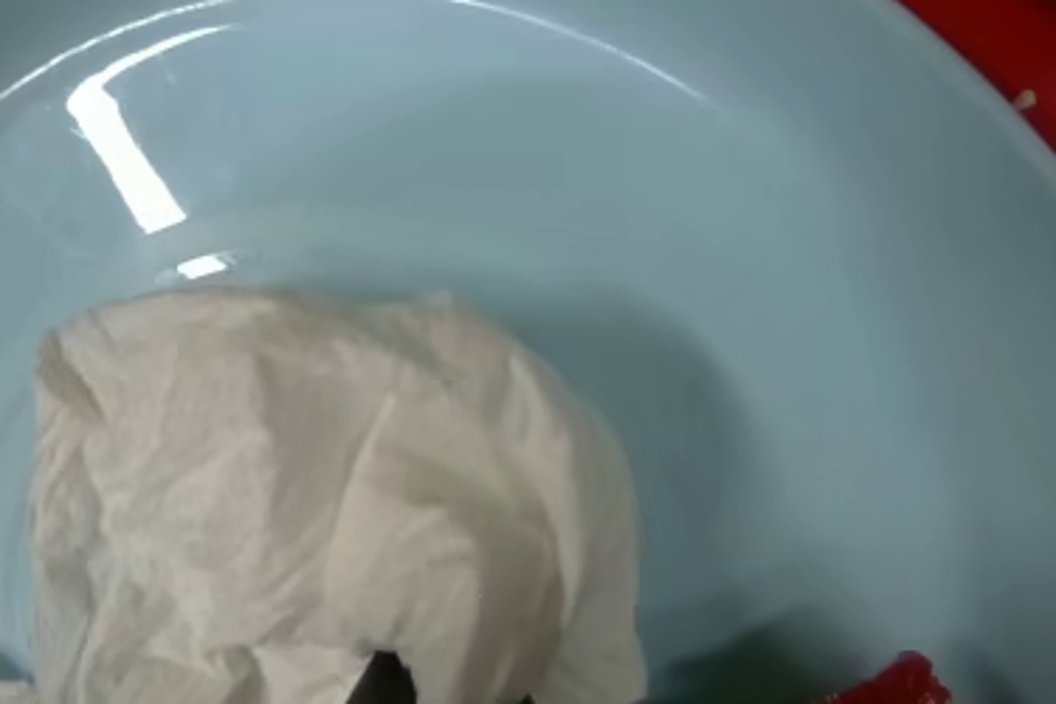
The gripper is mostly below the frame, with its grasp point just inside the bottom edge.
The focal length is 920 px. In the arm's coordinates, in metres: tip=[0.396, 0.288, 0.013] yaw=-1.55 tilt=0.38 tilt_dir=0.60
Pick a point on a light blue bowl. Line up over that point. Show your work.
Light blue bowl: at (350, 66)
Where the gripper would land: (463, 625)
Gap right in the image ≈ -0.013 m
Gap up in the image ≈ 0.064 m
Image right, in the arm's axes = (cos(yaw), sin(yaw)) = (cos(-1.55), sin(-1.55)) = (0.021, -1.000)
Image up, in the arm's axes = (-sin(yaw), cos(yaw)) = (1.000, 0.021)
Move = gap right * image right + gap up * image up = -0.013 * (0.021, -1.000) + 0.064 * (1.000, 0.021) = (0.064, 0.014) m
New position = tip + move = (0.396, 0.288) + (0.064, 0.014) = (0.460, 0.302) m
Length of the move = sqrt(0.064^2 + 0.014^2) = 0.066 m
Already lined up (within 0.02 m)? 0.066 >= 0.02, so no
